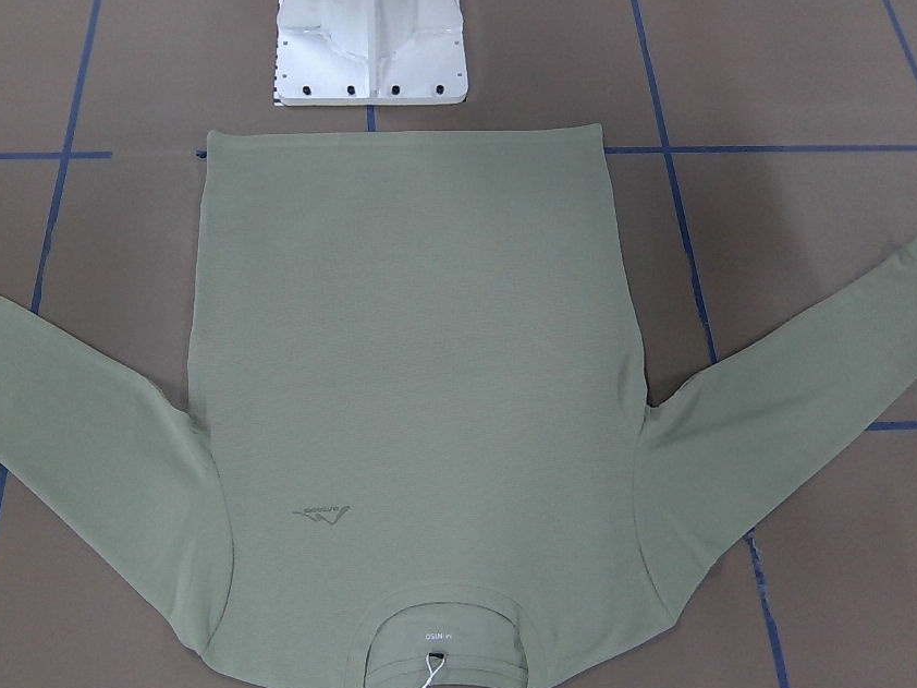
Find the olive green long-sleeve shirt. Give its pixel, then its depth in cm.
(417, 384), 86.0 cm
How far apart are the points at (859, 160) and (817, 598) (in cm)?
59.8
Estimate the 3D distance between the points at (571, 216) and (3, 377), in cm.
70.2
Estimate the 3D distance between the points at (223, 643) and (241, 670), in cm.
3.0
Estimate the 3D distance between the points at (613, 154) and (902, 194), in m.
0.39
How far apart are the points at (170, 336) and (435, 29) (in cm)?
56.6
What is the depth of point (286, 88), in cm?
101.8
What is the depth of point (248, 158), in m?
0.97
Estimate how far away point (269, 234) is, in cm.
93.7
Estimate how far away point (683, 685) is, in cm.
74.6
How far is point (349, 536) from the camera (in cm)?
78.6
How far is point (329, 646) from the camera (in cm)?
74.2
